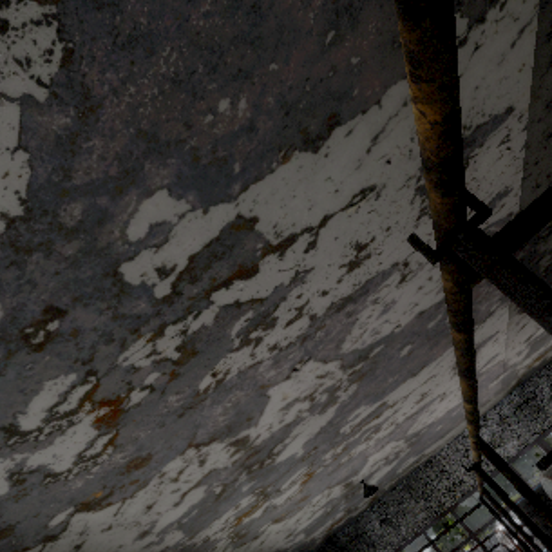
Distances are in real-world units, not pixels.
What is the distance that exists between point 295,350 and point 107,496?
3360 mm

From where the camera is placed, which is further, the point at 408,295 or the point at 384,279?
the point at 408,295

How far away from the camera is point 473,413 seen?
5.44m

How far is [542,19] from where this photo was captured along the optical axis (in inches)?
255

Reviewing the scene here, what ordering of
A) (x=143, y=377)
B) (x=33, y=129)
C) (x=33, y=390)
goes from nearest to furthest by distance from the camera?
(x=33, y=129), (x=33, y=390), (x=143, y=377)

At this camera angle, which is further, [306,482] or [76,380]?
[306,482]

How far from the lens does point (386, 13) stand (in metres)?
5.06

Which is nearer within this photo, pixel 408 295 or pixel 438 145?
pixel 438 145

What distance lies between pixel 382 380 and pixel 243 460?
3343 mm

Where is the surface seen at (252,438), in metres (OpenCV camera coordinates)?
(-0.40, 2.76, 9.38)

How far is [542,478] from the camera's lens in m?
7.61

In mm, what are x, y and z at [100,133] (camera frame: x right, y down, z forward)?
(-1185, -915, 4064)

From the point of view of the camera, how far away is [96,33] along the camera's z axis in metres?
3.66

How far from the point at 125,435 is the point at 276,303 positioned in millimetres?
2445

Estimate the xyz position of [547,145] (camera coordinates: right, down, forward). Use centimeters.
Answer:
(367, -166, 861)

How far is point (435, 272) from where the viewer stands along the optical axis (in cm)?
926

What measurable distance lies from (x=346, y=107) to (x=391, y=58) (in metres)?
0.52

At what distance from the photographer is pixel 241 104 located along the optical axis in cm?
469

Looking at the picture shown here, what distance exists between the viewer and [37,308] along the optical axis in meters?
4.65

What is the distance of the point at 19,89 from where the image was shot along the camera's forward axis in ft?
11.6

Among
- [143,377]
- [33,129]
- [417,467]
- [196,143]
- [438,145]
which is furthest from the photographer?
[417,467]

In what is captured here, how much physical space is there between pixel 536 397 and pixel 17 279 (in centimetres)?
2104

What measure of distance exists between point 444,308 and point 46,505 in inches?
293
